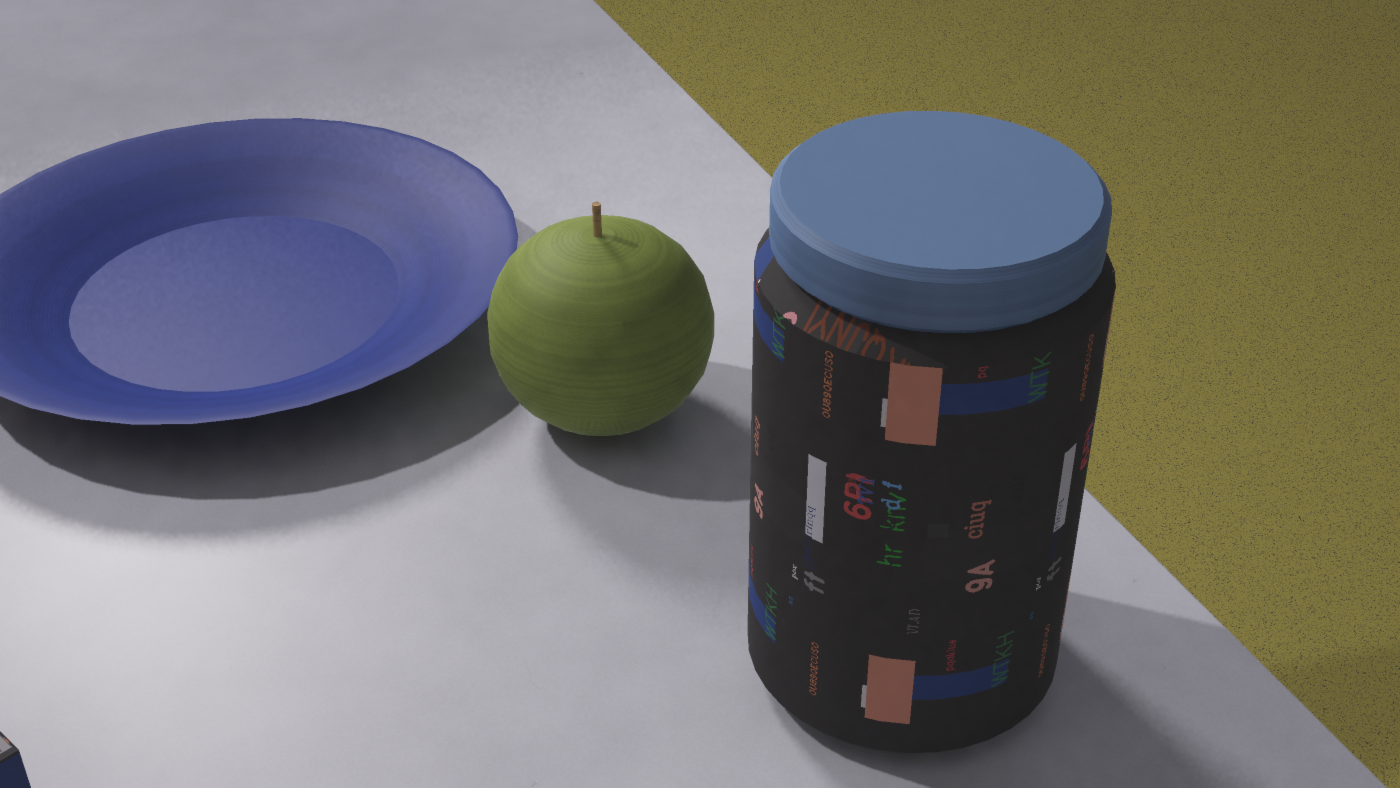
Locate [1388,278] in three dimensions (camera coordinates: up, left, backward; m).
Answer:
(0.125, -0.746, -1.955)

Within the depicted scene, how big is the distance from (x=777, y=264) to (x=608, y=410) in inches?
5.26

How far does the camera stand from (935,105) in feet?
7.51

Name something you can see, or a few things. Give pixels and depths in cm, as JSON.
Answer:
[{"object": "jar", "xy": [922, 423], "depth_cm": 36.8}]

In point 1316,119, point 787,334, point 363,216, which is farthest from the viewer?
point 1316,119

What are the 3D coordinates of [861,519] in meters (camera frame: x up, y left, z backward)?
(-0.027, -0.035, -0.387)

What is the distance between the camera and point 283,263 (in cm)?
60.6

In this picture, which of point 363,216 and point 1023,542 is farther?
point 363,216

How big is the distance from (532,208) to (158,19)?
0.778 feet

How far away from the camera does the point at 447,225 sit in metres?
0.61

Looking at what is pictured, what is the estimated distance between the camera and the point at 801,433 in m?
0.39

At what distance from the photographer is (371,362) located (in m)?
0.54

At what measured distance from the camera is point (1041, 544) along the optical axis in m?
0.40

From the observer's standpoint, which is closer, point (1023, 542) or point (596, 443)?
point (1023, 542)

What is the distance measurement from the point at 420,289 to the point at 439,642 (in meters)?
0.16

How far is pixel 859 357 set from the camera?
364 millimetres

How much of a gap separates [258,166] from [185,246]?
0.147 feet

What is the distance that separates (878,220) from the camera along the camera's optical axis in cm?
36.7
